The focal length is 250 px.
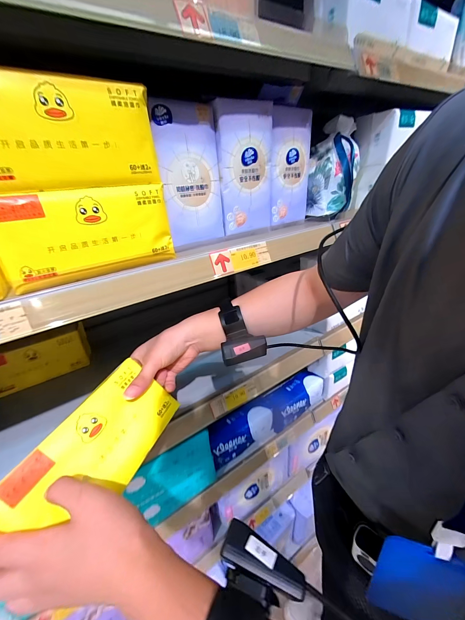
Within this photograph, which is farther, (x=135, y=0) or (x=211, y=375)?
(x=211, y=375)

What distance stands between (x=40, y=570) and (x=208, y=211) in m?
0.451

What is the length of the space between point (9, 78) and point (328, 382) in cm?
88.1

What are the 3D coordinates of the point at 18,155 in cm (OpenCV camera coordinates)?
(-21.4, -15.5, 25.6)

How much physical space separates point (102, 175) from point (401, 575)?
49.7 cm

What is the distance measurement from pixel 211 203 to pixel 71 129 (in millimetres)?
204

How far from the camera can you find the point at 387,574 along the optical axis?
0.219 m

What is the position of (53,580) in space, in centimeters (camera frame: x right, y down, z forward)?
(-14.1, 21.3, 19.6)

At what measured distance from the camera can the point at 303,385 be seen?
77.6 centimetres

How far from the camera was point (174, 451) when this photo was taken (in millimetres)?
494

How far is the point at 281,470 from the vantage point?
2.759ft

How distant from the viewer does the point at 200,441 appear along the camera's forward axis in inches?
20.67

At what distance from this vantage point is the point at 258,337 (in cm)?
39.4

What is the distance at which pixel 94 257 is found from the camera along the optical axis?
31.8 centimetres

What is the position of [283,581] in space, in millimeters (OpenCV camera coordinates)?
(40, 212, 195)

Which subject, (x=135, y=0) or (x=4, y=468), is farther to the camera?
(x=4, y=468)

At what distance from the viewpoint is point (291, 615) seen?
0.849 meters

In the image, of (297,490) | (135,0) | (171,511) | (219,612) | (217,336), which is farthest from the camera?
(297,490)

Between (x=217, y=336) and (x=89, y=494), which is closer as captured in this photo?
(x=89, y=494)

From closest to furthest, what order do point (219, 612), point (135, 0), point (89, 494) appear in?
point (219, 612)
point (89, 494)
point (135, 0)

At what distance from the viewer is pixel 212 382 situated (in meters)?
0.567

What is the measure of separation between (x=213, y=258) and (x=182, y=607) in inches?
14.53

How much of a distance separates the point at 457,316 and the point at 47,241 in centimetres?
39.3
